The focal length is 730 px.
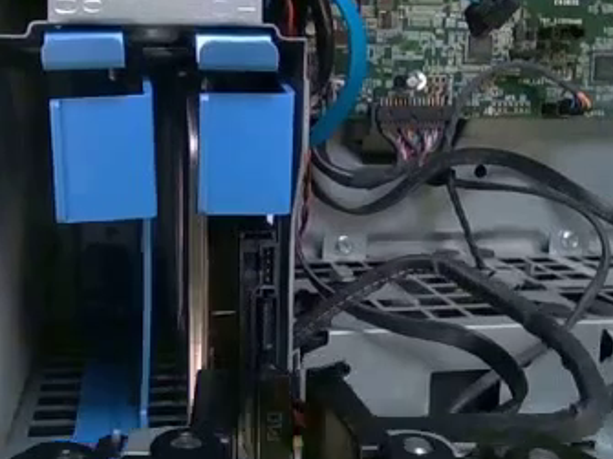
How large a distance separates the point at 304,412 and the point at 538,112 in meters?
0.21

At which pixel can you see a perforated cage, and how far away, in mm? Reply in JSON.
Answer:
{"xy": [560, 282], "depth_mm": 292}

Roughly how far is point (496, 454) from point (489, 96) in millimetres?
221

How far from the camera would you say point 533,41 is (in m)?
0.31

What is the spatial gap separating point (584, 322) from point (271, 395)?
0.441ft

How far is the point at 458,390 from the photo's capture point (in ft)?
0.79

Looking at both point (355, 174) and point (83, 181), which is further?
point (355, 174)

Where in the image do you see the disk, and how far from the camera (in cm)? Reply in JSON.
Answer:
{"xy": [253, 284], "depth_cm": 16.4}

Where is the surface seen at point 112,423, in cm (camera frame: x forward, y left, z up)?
(20.1, 5.4, -5.4)

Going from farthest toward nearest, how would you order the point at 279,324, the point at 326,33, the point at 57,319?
the point at 57,319 → the point at 326,33 → the point at 279,324

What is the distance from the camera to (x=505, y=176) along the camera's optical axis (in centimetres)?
33.3

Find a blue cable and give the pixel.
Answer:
(355, 48)

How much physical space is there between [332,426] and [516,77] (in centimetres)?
22.1

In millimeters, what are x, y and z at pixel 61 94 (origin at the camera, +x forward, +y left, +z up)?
(143, 50, 28)

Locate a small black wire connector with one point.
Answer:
[271,421]

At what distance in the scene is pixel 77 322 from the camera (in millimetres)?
284

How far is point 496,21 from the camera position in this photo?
0.21 meters

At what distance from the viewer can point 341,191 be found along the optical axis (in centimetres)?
31.1

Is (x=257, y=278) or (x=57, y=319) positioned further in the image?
(x=57, y=319)

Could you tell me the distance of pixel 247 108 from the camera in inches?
5.94

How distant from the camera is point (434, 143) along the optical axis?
30.6cm
